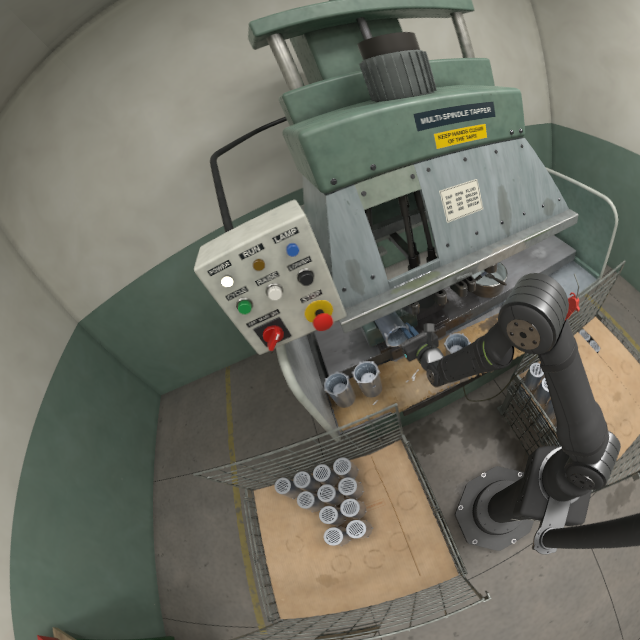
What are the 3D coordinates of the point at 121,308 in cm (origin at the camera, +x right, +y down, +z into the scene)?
(-154.3, -8.9, 179.7)

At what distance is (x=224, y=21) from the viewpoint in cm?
82.3

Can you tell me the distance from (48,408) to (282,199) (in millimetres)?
2127

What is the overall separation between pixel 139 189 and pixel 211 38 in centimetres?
100.2

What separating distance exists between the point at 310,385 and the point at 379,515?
0.678 m

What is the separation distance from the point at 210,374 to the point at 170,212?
154.0 cm

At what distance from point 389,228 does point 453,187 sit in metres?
0.397

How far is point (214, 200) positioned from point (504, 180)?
60.40 inches

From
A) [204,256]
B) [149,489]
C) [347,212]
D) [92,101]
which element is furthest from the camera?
[149,489]

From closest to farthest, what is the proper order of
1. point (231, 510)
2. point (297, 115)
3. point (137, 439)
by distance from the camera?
point (297, 115)
point (231, 510)
point (137, 439)

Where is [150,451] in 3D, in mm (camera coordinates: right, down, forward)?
(-1506, 1168, 1980)

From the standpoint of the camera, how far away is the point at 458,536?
1017 millimetres

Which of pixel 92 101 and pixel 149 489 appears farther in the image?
pixel 149 489

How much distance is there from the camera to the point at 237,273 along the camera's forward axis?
18.97 inches

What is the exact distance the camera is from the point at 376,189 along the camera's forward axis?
0.667 meters

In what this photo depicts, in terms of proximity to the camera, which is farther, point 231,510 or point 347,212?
point 231,510

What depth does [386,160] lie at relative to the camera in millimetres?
620

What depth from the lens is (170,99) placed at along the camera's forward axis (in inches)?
41.57

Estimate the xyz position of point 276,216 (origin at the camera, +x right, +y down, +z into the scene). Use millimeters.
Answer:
(-78, -187, 478)

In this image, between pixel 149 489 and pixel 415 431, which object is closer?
pixel 415 431

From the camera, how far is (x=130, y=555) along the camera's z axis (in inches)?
44.82

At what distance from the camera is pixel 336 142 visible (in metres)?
0.568

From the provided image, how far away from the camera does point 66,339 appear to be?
155.3 centimetres
